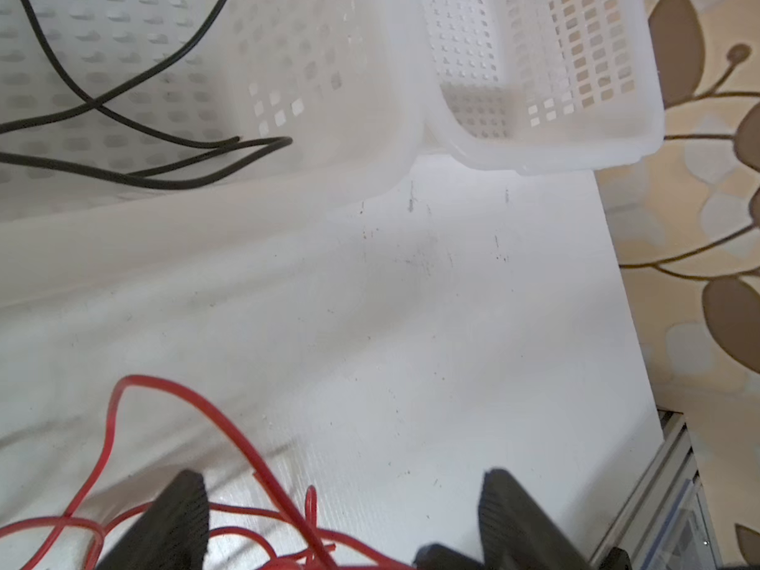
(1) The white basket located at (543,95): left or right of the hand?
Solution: Right
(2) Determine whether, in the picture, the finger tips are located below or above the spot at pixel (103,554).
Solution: Above
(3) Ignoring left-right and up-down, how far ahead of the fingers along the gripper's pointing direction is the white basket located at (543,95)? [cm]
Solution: 32.4 cm
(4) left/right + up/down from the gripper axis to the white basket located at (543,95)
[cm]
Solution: 17.9 cm to the right, then 4.2 cm up
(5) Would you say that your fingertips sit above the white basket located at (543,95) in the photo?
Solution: No
